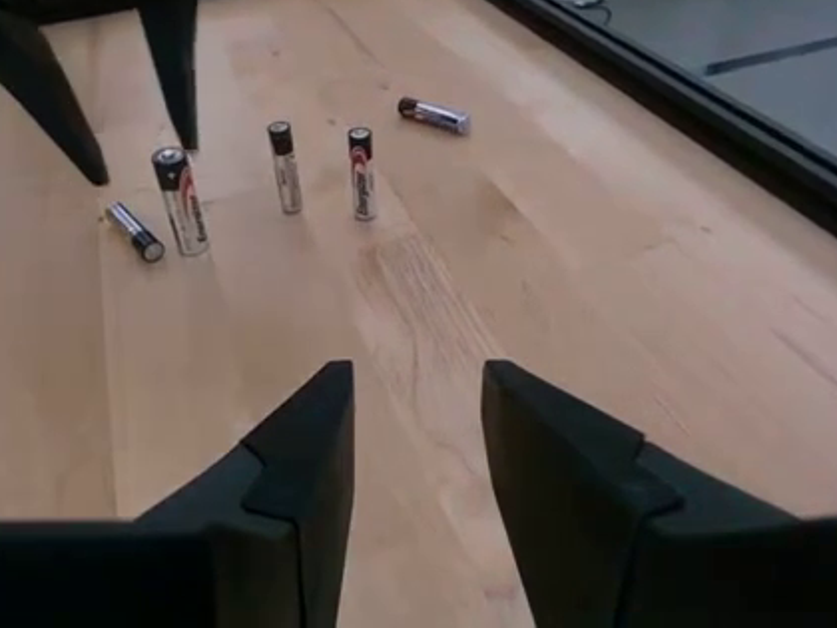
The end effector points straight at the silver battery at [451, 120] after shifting 38 mm right and 8 mm up.
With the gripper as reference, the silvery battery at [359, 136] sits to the left.
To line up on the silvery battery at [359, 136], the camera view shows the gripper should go up.
